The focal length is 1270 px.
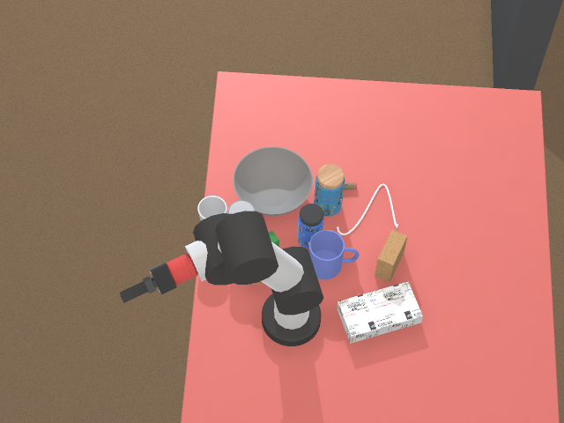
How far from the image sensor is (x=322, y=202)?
302.1cm

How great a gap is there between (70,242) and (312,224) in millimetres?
1192

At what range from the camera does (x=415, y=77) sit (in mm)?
4224

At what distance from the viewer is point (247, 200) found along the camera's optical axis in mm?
3070

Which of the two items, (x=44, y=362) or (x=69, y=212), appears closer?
(x=44, y=362)

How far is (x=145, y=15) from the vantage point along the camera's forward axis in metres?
4.33

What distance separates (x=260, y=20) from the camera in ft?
14.21

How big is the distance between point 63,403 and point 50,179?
0.76 m

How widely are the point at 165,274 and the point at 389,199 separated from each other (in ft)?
2.40

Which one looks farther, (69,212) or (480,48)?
(480,48)

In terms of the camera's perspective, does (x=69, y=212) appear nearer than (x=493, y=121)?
No

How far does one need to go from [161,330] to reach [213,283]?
1138mm

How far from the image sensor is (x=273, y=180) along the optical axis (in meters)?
3.12

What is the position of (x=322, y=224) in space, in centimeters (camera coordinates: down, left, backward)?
(3.0, -9.6, -295.9)

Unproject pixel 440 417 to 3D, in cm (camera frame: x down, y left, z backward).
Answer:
(45.8, -35.2, -282.2)

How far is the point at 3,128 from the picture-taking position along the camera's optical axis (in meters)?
4.09

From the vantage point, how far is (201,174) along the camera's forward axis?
4015 mm

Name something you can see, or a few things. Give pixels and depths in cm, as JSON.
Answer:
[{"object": "box", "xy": [379, 312], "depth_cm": 290.8}, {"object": "bowl", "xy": [273, 180], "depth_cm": 312.1}]
